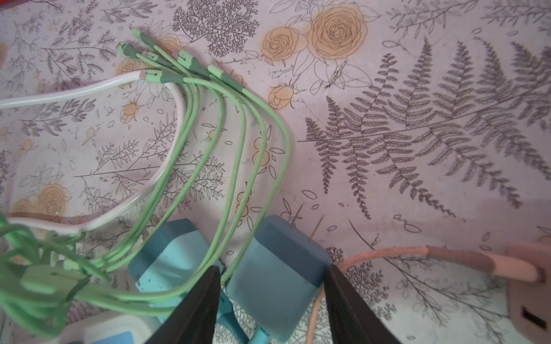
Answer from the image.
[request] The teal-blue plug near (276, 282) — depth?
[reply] I'd say 9.9 cm.
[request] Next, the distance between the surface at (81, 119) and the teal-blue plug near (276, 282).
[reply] ~23.5 cm
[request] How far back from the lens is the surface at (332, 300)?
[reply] Looks like 7.2 cm.
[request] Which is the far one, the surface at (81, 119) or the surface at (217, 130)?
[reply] My answer is the surface at (81, 119).
